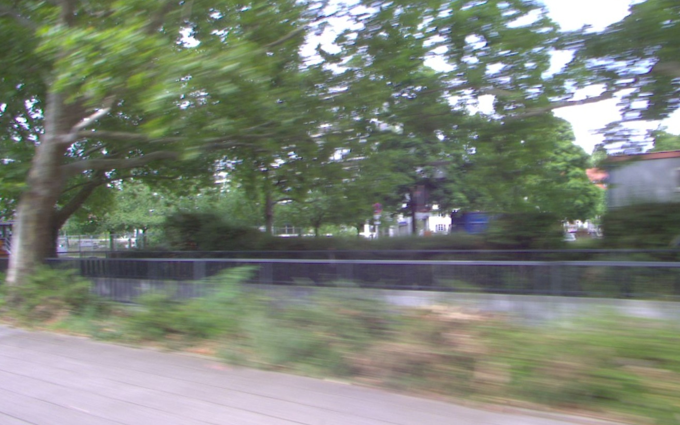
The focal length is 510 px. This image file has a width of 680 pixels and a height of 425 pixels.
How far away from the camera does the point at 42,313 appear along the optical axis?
8.78m

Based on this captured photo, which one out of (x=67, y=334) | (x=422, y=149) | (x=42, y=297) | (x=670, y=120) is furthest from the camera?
(x=422, y=149)

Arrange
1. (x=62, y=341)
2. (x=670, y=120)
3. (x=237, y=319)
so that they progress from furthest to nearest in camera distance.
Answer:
(x=670, y=120) → (x=62, y=341) → (x=237, y=319)

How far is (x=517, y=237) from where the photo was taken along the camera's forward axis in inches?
432

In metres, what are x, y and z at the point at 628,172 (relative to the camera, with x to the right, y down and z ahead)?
(8.71, -1.16, 14.54)

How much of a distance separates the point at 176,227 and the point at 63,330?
10868mm

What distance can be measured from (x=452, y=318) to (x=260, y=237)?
488 inches

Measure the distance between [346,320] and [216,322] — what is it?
1.82 metres

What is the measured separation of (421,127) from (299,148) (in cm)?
514

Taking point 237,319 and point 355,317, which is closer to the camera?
point 355,317

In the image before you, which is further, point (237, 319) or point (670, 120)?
point (670, 120)

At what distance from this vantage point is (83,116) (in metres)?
10.2

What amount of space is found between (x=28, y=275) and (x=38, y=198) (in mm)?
1405

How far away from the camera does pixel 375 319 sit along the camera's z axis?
211 inches

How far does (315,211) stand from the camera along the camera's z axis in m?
36.3

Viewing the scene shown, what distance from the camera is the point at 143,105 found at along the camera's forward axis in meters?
6.79

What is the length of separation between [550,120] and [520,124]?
24.2 inches

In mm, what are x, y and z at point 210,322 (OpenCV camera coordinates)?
(-1547, 1284, 6347)

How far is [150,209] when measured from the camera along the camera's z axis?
5745cm

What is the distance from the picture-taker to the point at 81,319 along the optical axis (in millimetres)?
8223

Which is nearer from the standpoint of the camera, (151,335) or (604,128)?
(151,335)

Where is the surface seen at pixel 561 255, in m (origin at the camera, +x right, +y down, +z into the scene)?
(4.71, 0.88, 10.34)

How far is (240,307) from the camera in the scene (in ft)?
19.7
